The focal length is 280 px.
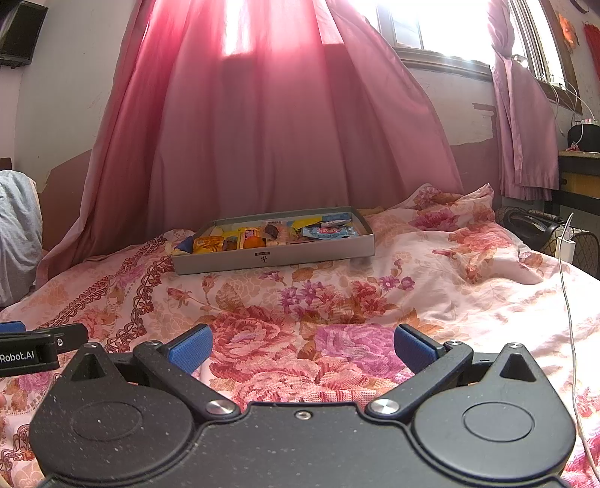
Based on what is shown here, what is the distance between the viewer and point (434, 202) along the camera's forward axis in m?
0.576

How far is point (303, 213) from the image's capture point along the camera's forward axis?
68.2cm

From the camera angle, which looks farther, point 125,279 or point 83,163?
point 83,163

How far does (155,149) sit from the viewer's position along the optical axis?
68.4 cm

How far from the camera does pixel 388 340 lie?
1.130 ft

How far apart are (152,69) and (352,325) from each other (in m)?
0.810

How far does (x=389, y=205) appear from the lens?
76.9 centimetres

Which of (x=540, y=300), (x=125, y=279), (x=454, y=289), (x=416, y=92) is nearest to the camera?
(x=540, y=300)

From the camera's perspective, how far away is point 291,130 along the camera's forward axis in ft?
2.315

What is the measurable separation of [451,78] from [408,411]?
96.4cm

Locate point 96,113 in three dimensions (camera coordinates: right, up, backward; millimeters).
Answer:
(-805, 566, -758)

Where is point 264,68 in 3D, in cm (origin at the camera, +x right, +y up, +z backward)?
(-10.8, 52.8, -64.3)

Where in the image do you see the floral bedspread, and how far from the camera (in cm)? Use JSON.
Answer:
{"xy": [337, 300], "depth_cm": 40.2}

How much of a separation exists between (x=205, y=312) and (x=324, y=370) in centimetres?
20.3

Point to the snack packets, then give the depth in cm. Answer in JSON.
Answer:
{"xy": [274, 235], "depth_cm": 48.2}

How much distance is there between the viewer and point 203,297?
41.9cm

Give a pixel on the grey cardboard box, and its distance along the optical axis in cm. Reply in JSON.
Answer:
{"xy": [274, 259], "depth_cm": 44.8}

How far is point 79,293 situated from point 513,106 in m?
1.268

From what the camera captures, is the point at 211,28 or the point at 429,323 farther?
the point at 211,28

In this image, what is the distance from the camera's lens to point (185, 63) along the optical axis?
1.870 ft
